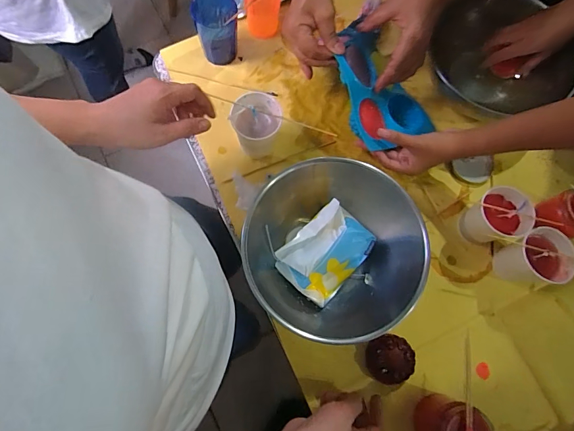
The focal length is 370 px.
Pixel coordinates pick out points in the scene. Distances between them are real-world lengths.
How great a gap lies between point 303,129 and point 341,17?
265mm

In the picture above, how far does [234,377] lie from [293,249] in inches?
46.11

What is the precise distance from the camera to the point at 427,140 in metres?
0.522

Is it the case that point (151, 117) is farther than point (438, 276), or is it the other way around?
point (438, 276)

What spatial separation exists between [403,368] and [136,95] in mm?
471

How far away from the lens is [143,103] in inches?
15.89

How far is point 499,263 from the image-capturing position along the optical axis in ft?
1.844

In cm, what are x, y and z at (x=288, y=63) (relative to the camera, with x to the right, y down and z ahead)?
(0.3, -26.7, 65.4)

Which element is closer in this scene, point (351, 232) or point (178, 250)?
point (178, 250)

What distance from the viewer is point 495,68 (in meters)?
0.616

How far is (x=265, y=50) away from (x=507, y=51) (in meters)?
0.397

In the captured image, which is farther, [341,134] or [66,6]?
[66,6]

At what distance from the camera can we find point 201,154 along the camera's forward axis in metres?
0.593

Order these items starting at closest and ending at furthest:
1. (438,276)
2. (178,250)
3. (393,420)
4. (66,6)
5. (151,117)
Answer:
(178,250)
(151,117)
(393,420)
(438,276)
(66,6)

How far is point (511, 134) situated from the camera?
479 millimetres

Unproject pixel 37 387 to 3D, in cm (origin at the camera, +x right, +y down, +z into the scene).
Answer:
(-9.4, 6.5, 14.0)

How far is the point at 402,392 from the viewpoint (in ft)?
1.661

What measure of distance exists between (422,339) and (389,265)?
11.1 centimetres

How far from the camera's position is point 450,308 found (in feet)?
1.763

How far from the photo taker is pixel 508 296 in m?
0.547

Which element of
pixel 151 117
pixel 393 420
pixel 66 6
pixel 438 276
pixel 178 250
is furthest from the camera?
pixel 66 6

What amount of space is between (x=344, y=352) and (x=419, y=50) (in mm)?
436

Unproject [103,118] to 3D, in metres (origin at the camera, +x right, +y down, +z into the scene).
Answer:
(-0.198, -0.105, 0.400)
